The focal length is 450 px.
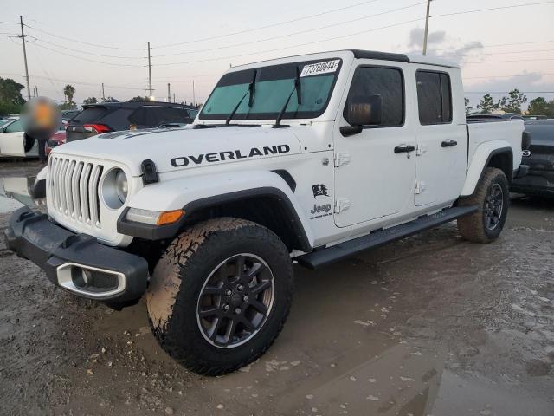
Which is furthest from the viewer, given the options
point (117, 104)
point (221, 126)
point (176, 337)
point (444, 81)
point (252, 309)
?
point (117, 104)

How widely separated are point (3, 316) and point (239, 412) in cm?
217

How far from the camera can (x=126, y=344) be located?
3.04m

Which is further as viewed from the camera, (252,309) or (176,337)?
(252,309)

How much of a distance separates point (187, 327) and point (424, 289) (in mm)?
2404

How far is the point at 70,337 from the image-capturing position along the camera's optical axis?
123 inches

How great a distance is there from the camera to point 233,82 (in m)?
4.16

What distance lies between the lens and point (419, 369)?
2.77 metres

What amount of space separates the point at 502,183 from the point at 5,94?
4857 centimetres

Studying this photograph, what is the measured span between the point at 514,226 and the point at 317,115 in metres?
4.27

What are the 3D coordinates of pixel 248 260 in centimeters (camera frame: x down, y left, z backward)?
(32, 17, -270)

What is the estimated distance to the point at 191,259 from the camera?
2406 mm

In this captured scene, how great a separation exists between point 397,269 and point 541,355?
1.72m

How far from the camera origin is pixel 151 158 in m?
2.47

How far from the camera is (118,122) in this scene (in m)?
8.82

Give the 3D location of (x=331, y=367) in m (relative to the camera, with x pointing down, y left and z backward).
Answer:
(0.99, -0.34, -2.79)

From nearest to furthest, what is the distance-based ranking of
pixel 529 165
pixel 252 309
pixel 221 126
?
pixel 252 309 < pixel 221 126 < pixel 529 165

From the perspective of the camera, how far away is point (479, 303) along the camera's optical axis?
3705mm

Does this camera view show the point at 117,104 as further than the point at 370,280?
Yes

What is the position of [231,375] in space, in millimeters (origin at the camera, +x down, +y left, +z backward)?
(1007, 273, -2699)

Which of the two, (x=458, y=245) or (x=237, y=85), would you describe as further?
(x=458, y=245)

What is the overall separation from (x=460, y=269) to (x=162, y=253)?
319 centimetres

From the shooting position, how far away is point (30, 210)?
10.6 feet
